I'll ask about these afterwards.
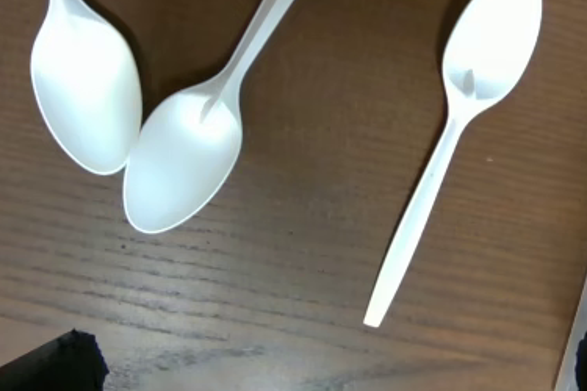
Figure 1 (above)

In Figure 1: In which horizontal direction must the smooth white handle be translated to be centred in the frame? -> Left
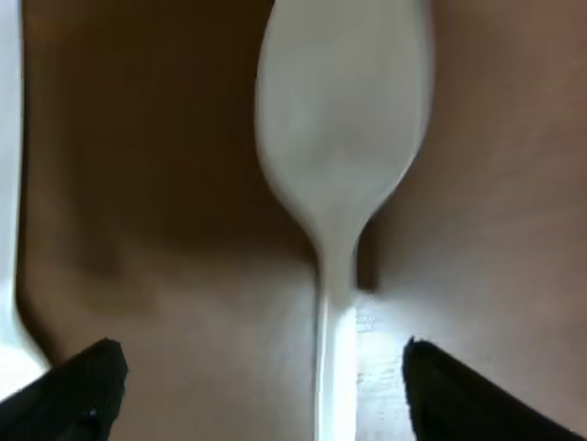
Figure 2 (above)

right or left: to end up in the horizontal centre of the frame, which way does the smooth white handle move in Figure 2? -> Right
